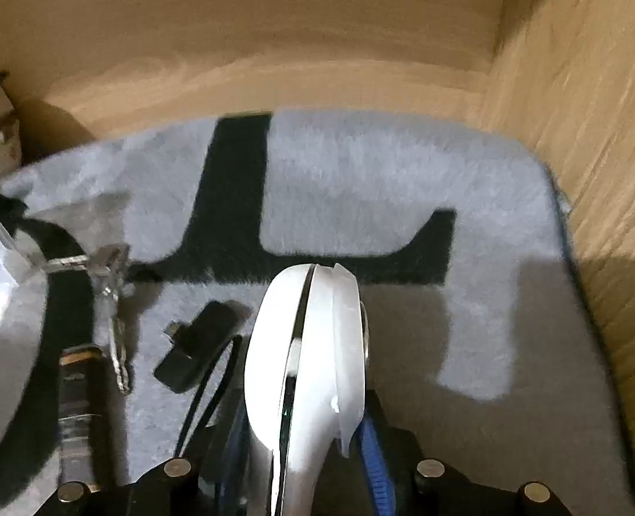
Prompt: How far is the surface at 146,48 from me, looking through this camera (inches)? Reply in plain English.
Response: The estimated depth of the surface at 146,48 from the camera is 9.4 in.

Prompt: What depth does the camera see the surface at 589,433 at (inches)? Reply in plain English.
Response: The estimated depth of the surface at 589,433 from the camera is 4.5 in.

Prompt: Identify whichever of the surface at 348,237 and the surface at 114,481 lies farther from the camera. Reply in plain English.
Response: Between the surface at 348,237 and the surface at 114,481, the greater distance from the camera belongs to the surface at 348,237.

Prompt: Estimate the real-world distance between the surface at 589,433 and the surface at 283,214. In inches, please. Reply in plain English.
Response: Going straight from the surface at 589,433 to the surface at 283,214 covers 7.6 in.

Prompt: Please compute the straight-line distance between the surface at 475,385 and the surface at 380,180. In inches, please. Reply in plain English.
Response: From the surface at 475,385 to the surface at 380,180 it is 5.0 in.

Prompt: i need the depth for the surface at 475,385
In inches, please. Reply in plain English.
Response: In this image, the depth of the surface at 475,385 is roughly 5.3 in.

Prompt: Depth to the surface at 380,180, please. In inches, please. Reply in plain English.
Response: From the lens, the surface at 380,180 is about 8.3 in away.

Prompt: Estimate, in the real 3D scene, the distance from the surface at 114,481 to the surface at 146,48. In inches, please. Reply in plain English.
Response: The straight-line distance between the surface at 114,481 and the surface at 146,48 is 11.9 in.

